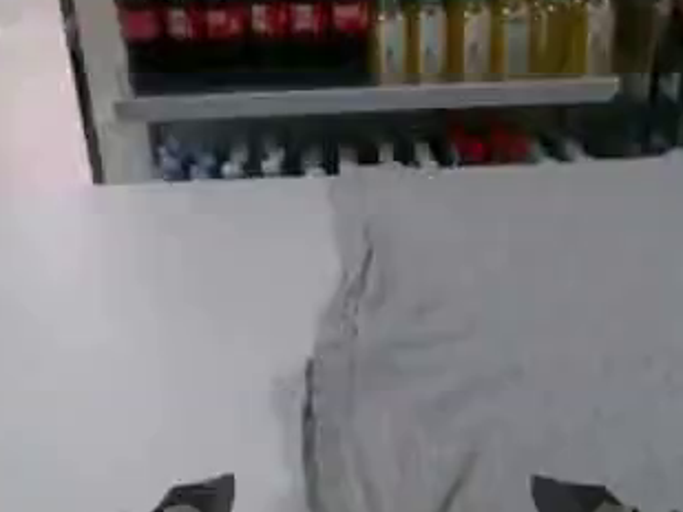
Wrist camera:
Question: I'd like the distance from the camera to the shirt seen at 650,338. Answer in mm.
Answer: Roughly 339 millimetres from the viewpoint.

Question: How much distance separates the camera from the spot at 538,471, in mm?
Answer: About 254 millimetres.

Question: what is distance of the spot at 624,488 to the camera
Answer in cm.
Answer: Looks like 24.2 centimetres.

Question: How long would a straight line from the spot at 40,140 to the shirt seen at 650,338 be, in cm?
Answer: About 190.5 centimetres, straight-line.

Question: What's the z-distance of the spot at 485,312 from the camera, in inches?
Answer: Approximately 14.5 inches.

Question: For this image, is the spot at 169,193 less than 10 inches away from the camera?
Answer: no

